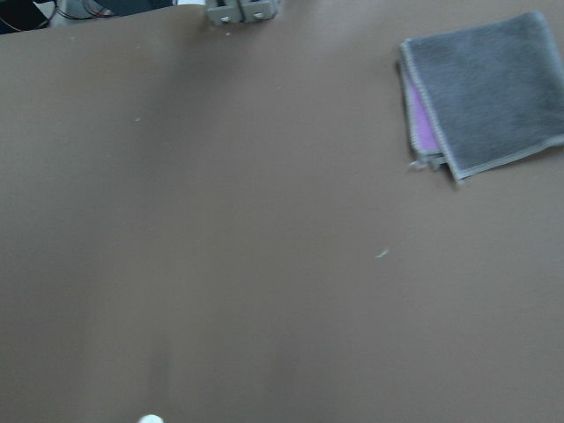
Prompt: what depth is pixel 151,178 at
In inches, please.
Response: In this image, the depth of pixel 151,178 is roughly 14.9in.

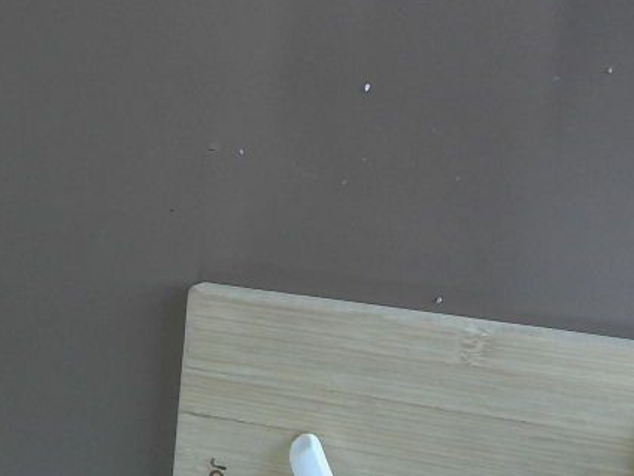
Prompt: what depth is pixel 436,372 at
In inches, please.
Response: In this image, the depth of pixel 436,372 is roughly 12.6in.

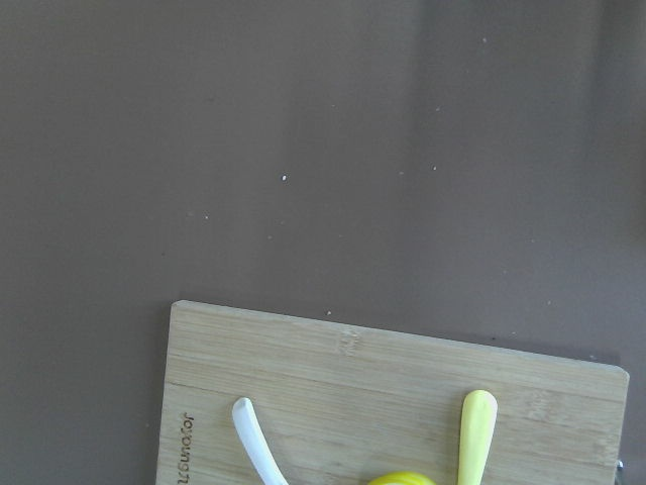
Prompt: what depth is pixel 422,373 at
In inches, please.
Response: In this image, the depth of pixel 422,373 is roughly 12.9in.

